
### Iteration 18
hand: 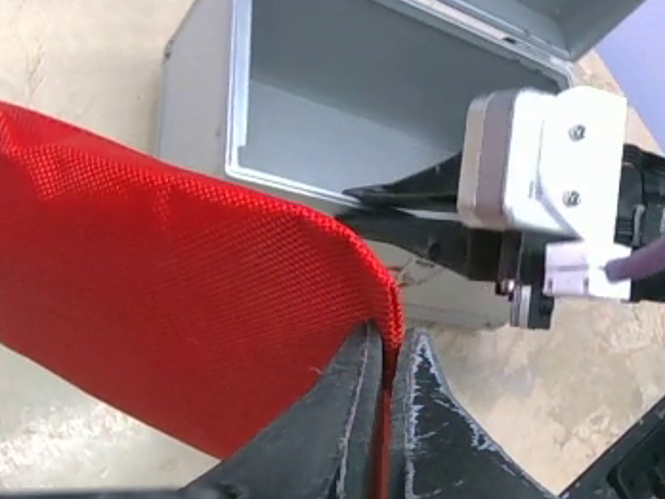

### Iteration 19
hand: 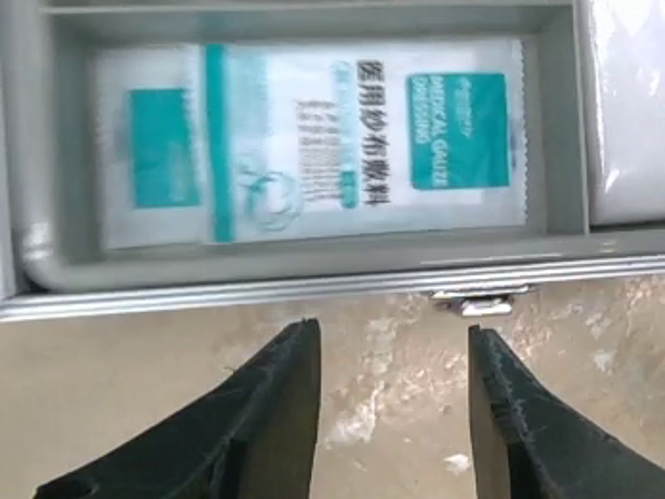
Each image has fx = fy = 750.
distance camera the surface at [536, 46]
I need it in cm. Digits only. 22.2
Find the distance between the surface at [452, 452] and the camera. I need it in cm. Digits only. 31.7
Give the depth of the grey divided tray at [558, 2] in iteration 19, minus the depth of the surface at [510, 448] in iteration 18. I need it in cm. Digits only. -30.3
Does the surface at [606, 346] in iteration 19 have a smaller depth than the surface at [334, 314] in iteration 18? No.
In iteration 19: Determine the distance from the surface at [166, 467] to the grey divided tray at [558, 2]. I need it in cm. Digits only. 17.2
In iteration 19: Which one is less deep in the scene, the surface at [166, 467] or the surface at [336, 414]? surface at [166, 467]
